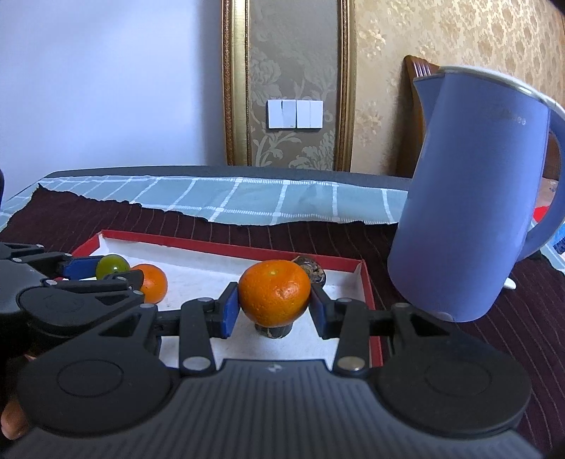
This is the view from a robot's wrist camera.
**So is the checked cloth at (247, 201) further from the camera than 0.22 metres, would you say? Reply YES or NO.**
YES

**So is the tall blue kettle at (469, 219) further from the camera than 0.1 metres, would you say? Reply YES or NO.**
YES

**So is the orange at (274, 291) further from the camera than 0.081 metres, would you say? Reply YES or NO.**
YES

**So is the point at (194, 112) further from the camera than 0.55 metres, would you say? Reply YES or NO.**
YES

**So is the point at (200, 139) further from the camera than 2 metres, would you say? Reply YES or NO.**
NO

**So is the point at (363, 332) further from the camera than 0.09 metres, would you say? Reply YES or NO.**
NO

